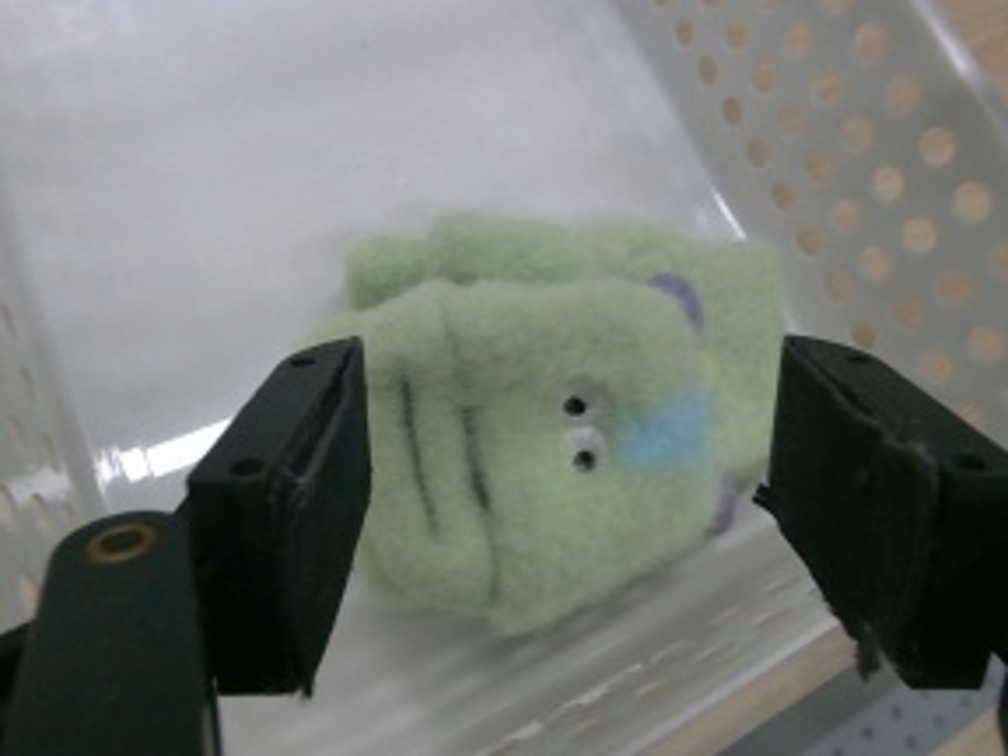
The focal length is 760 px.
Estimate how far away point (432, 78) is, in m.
0.230
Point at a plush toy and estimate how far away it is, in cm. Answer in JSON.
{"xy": [572, 344], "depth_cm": 14.8}
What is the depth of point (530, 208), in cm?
22.4
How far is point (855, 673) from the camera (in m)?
0.200
